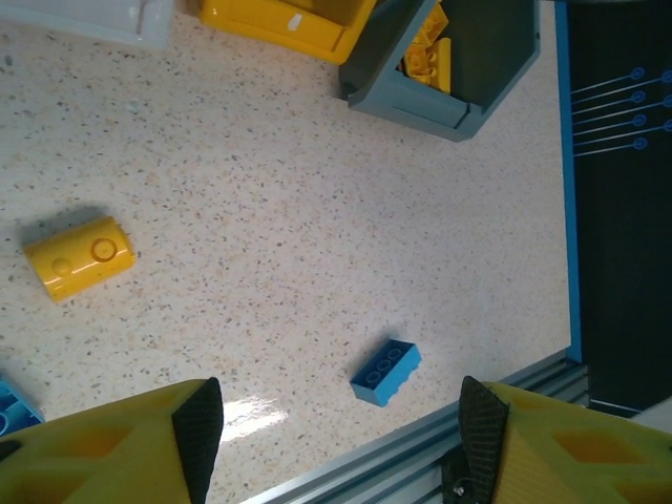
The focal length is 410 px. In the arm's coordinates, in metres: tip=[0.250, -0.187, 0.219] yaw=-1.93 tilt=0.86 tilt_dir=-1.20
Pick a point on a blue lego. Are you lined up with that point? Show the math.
Blue lego: pixel (379, 380)
Where the gripper would land if lowered vertically: (122, 321)
Error right in the image ≈ 0.202 m
Error up in the image ≈ -0.063 m
Image right, in the arm's axes = (cos(yaw), sin(yaw)) = (cos(-1.93), sin(-1.93)) = (-0.352, -0.936)
Image up, in the arm's axes = (-sin(yaw), cos(yaw)) = (0.936, -0.352)
Move = error right × image right + error up × image up = 0.202 × (-0.352, -0.936) + (-0.063) × (0.936, -0.352) = (-0.130, -0.167) m
New position = tip + move = (0.250, -0.187) + (-0.130, -0.167) = (0.120, -0.354) m
Length of the move = √((-0.130)² + (-0.167)²) = 0.212 m
Lined up (within 0.02 m)? 0.212 ≥ 0.02, so no
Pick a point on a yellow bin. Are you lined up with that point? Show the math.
Yellow bin: pixel (320, 28)
Where the gripper would land if lowered vertically: (122, 321)
Error right in the image ≈ 0.118 m
Error up in the image ≈ 0.213 m
Image right, in the arm's axes = (cos(yaw), sin(yaw)) = (cos(-1.93), sin(-1.93)) = (-0.352, -0.936)
Image up, in the arm's axes = (-sin(yaw), cos(yaw)) = (0.936, -0.352)
Move = error right × image right + error up × image up = 0.118 × (-0.352, -0.936) + 0.213 × (0.936, -0.352) = (0.158, -0.185) m
New position = tip + move = (0.250, -0.187) + (0.158, -0.185) = (0.408, -0.372) m
Length of the move = √(0.158² + (-0.185)²) = 0.243 m
Lined up (within 0.02 m)? 0.243 ≥ 0.02, so no
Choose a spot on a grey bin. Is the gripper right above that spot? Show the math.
Grey bin: pixel (494, 34)
Where the gripper would land if lowered vertically: (122, 321)
Error right in the image ≈ 0.296 m
Error up in the image ≈ 0.261 m
Image right, in the arm's axes = (cos(yaw), sin(yaw)) = (cos(-1.93), sin(-1.93)) = (-0.352, -0.936)
Image up, in the arm's axes = (-sin(yaw), cos(yaw)) = (0.936, -0.352)
Move = error right × image right + error up × image up = 0.296 × (-0.352, -0.936) + 0.261 × (0.936, -0.352) = (0.140, -0.369) m
New position = tip + move = (0.250, -0.187) + (0.140, -0.369) = (0.390, -0.556) m
Length of the move = √(0.140² + (-0.369)²) = 0.395 m
Lined up (within 0.02 m)? 0.395 ≥ 0.02, so no
